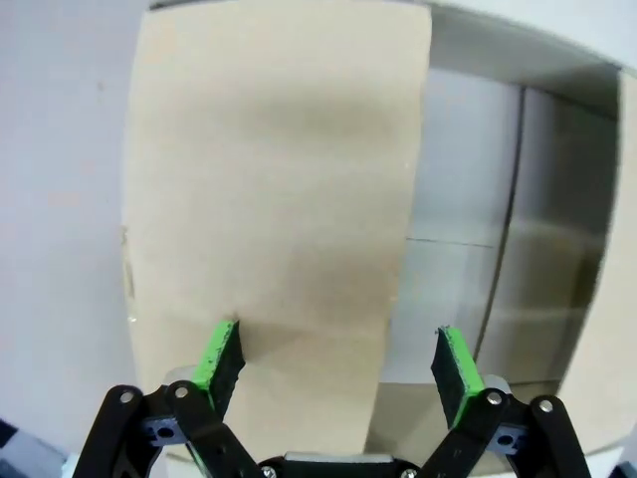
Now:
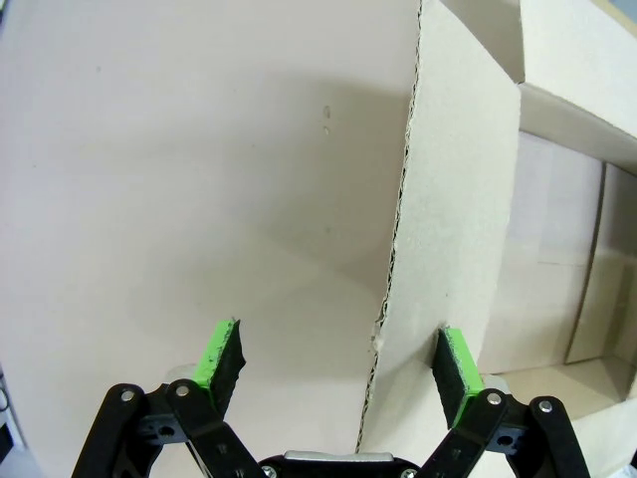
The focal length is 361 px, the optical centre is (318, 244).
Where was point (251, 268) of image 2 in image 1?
[58, 235]
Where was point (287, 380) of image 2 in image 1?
[102, 343]
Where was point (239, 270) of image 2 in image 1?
[52, 237]
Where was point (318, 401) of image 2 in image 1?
[133, 369]
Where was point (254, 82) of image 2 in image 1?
[52, 72]
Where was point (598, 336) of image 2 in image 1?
[534, 352]
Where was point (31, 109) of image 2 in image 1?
out of view
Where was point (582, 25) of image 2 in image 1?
out of view
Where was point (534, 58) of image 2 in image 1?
out of view
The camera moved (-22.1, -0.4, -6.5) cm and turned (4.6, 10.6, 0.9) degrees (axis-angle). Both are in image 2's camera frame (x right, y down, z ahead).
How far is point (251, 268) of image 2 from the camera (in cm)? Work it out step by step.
In image 1: (58, 235)
Lens distortion: too large to triangulate
Estimated depth ≈ 28.0 cm
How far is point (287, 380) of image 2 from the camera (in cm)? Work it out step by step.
In image 1: (102, 343)
Lens distortion: too large to triangulate
Estimated depth ≈ 30.3 cm
